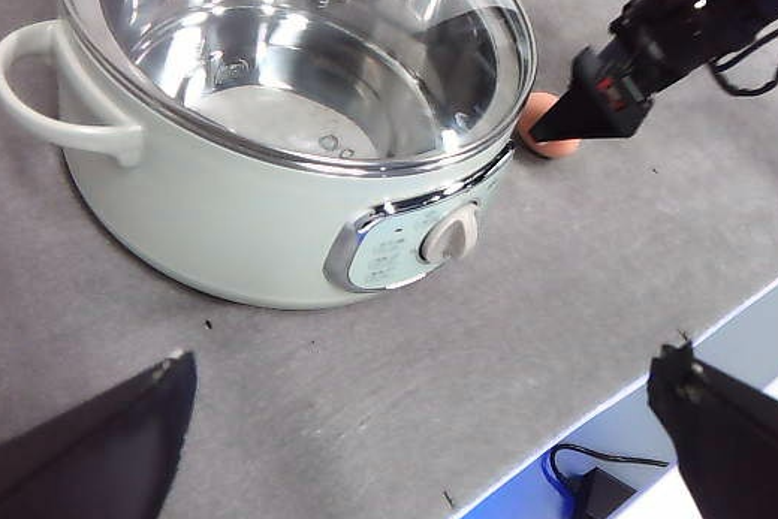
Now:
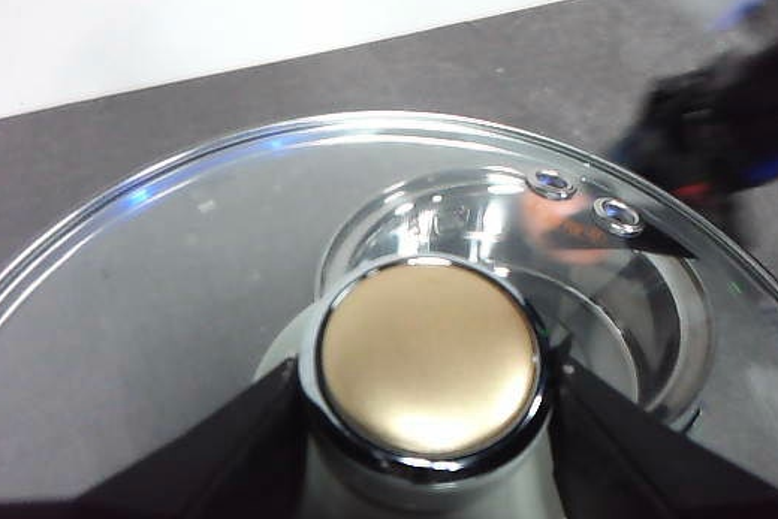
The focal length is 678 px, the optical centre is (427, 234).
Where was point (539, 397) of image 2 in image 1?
moved
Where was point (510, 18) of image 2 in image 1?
out of view
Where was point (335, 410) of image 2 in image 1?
moved
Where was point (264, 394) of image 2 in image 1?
on the gripper
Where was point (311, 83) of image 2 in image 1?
out of view
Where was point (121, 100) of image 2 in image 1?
out of view
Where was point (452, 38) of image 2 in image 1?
out of view
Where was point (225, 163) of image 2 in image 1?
out of view
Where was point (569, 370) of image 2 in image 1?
on the gripper
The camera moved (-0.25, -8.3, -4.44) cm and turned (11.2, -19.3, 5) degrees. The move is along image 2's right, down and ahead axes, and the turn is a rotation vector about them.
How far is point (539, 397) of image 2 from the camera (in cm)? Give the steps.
In image 1: it moved, so can't triangulate
Depth ≈ 10.5 cm
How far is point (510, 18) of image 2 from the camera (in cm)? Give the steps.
In image 1: out of view, so can't triangulate
Depth ≈ 92.7 cm
